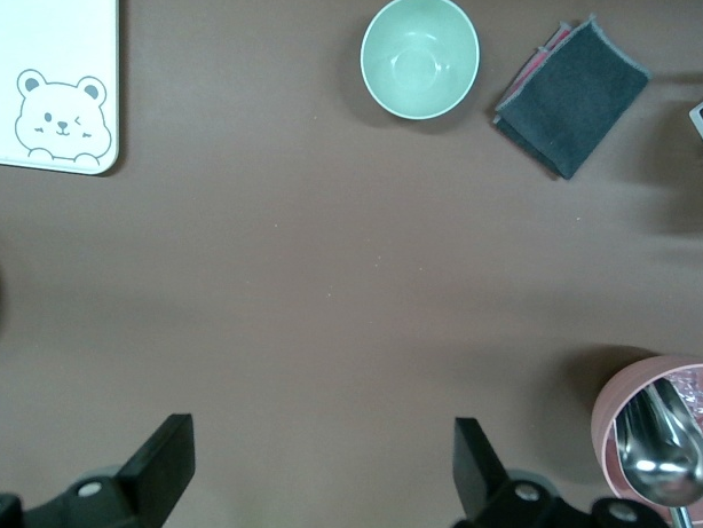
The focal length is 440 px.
Query: What's the camera depth reading for point (135, 48)? Use cm.
Result: about 50.8 cm
Query: Depth of point (25, 69) from the viewer? Use cm.
Result: about 51.7 cm
Query: Please identify which of point (274, 24) and point (482, 383) is nearest the camera.
Result: point (274, 24)
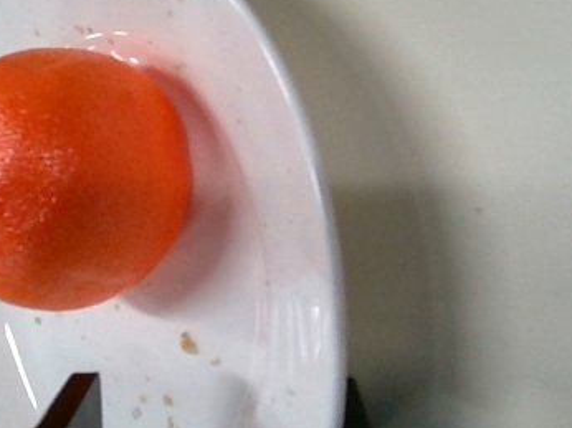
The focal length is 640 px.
Query: What's the camera depth reading for point (521, 301)? Use cm.
Result: about 13.9 cm
Query: Depth of point (300, 75) from the viewer? Use cm.
Result: about 17.5 cm
Query: Please identify which of point (293, 223) and point (202, 66) is nearest the camera.
Result: point (293, 223)
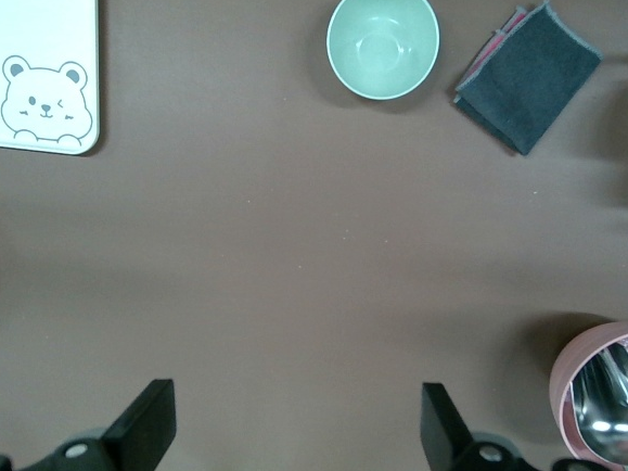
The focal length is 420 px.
Query: What's the camera depth reading for point (213, 88)? Use cm.
Result: about 52.0 cm
Query: Depth of point (218, 349) from the viewer? Use cm.
Result: about 58.9 cm
Query: Please identify which of point (423, 309) and point (513, 88) is nearest the camera.
Result: point (513, 88)
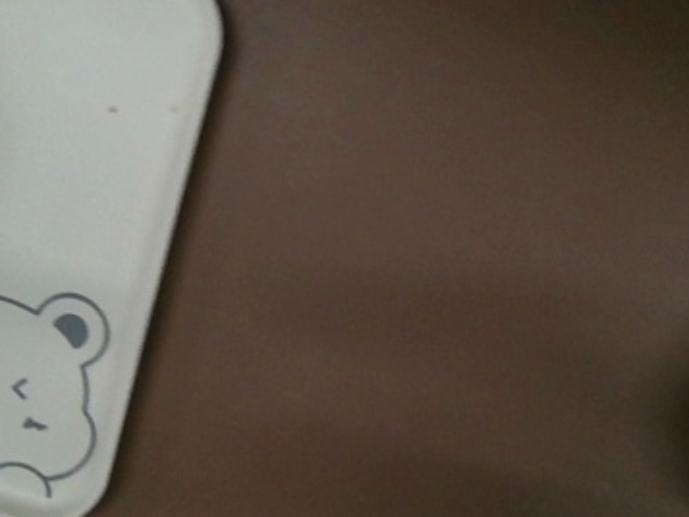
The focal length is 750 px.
Query: What's the camera depth reading for point (332, 215)? Use cm.
Result: about 34.3 cm
Query: Depth of point (514, 170) from the viewer? Use cm.
Result: about 33.9 cm
